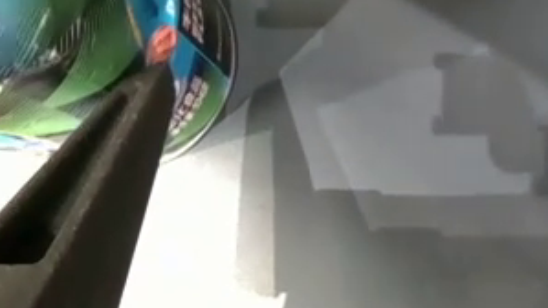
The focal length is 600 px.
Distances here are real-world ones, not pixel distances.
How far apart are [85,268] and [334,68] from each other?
0.110 metres

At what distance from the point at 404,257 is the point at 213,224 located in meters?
0.055

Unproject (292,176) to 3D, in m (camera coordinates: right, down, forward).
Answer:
(0.006, 0.006, 0.179)

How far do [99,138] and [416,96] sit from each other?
10.1 cm

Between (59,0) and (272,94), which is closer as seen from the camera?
(59,0)

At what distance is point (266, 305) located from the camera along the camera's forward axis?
0.173 meters

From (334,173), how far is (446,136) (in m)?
0.034

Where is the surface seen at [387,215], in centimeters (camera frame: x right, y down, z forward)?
(3.3, 1.8, 17.1)

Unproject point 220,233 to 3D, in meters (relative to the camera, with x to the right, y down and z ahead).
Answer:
(-0.014, 0.022, 0.179)

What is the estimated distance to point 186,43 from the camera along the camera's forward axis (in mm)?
138

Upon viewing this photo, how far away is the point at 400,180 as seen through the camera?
0.172 meters

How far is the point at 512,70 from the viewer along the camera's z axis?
16.9 centimetres

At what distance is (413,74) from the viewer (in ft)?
0.574

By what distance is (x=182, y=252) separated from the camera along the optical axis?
18.0cm

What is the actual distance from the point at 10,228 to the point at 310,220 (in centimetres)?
10.0

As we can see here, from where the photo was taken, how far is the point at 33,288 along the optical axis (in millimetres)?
77

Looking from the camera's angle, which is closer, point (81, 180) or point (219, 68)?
point (81, 180)

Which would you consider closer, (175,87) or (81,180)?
(81,180)

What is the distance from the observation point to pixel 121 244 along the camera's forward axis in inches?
4.02

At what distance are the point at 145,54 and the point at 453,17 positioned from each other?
9.8 cm

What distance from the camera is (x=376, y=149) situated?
0.573 ft
